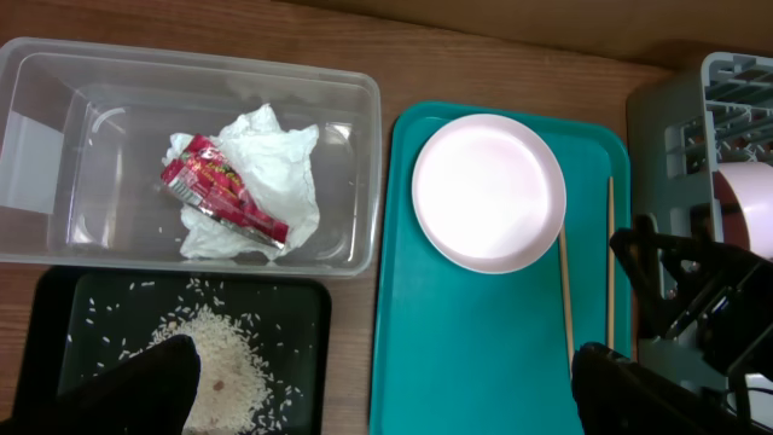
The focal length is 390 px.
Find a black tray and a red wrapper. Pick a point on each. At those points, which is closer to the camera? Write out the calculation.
Black tray: at (288, 301), depth ≈ 42.2 cm
Red wrapper: at (199, 177), depth ≈ 37.8 cm
Comparison: 37.8 < 42.2
Answer: red wrapper
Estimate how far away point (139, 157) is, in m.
0.417
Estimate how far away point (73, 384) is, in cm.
38.2
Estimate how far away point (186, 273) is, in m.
0.409
